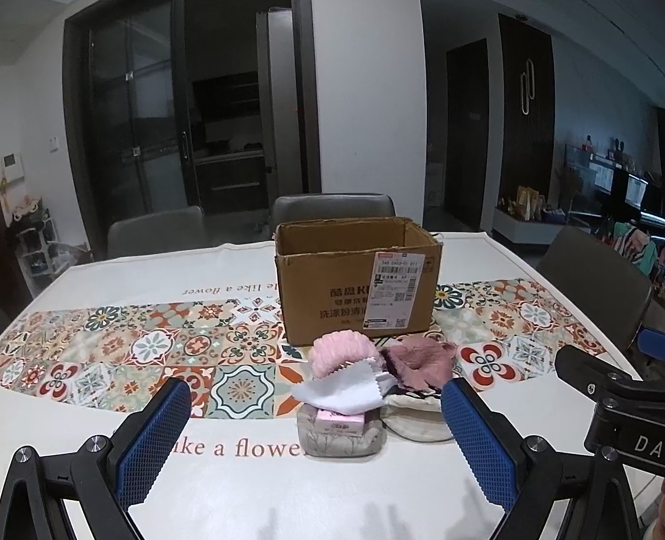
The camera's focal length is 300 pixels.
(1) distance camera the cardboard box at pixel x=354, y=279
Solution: Approximately 40.8 centimeters.
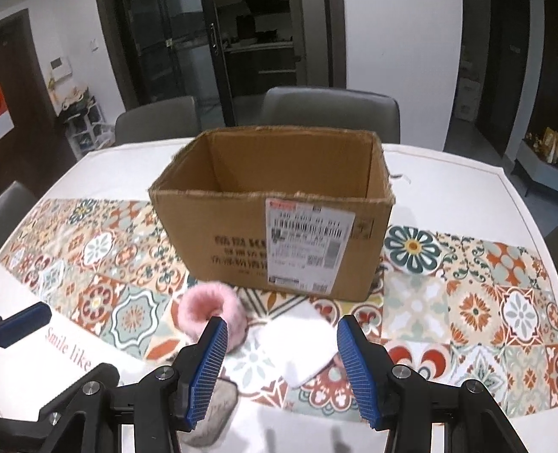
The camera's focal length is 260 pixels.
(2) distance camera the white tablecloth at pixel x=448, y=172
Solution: Approximately 48.0 centimeters.
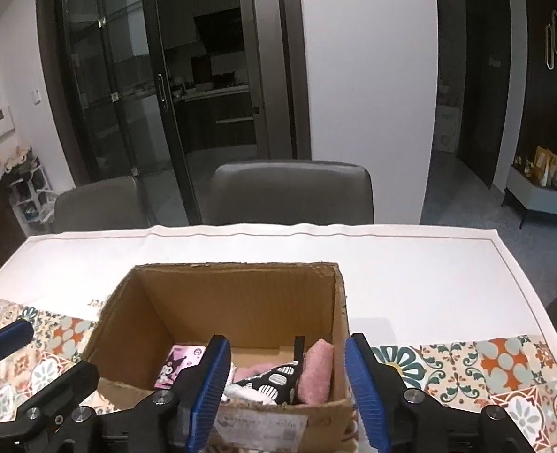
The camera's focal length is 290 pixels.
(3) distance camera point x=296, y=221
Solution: Approximately 62.7 centimeters.
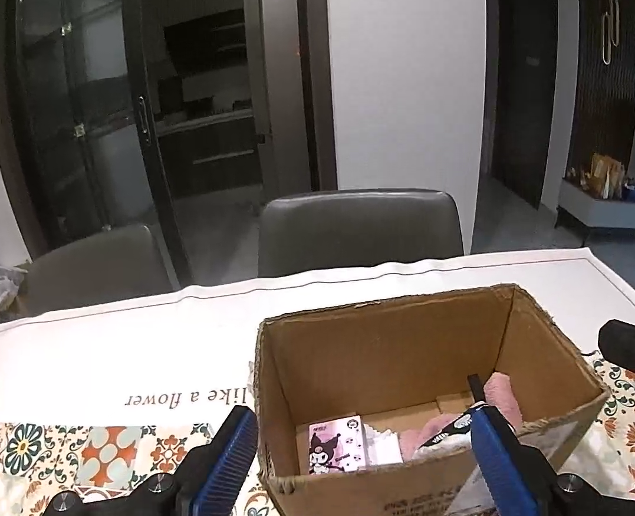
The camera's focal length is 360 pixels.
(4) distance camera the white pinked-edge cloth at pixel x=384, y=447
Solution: Approximately 30.5 centimeters.
